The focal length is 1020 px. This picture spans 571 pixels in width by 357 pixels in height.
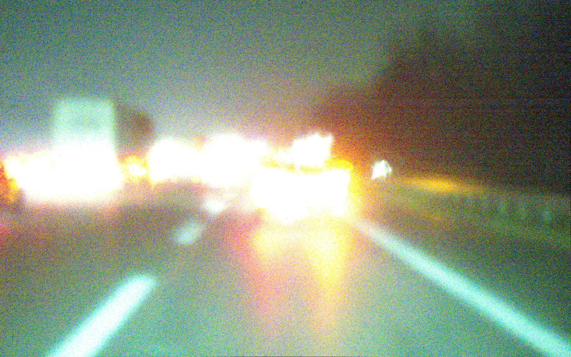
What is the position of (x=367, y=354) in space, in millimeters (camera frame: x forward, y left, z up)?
(8080, -662, -1414)

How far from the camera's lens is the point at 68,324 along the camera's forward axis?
30.5ft

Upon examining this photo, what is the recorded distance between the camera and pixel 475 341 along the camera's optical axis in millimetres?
8674

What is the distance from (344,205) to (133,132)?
26758 millimetres

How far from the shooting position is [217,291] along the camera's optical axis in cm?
1192

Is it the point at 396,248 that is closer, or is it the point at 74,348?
the point at 74,348

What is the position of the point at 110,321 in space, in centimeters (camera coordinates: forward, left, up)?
(956, 162, -136)

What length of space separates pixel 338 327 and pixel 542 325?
186 centimetres

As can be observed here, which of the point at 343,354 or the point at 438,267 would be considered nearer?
the point at 343,354

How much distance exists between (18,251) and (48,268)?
3.09 meters

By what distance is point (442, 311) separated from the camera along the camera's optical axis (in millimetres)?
10213

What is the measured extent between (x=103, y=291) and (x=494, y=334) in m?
4.78

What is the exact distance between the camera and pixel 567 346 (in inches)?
330

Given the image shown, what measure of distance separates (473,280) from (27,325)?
5.85m

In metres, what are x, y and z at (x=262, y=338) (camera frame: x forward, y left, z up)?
(8.83, 0.18, -1.41)

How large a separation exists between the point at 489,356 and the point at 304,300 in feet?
11.2

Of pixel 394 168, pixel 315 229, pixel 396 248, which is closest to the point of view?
pixel 396 248

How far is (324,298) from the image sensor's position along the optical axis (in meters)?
11.2

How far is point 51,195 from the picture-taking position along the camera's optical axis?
42049mm

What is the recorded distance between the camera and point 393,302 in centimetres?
1088

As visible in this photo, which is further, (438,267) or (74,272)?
(438,267)

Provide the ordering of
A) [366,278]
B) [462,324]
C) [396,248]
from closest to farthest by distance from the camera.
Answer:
[462,324] → [366,278] → [396,248]

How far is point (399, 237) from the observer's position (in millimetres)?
19647
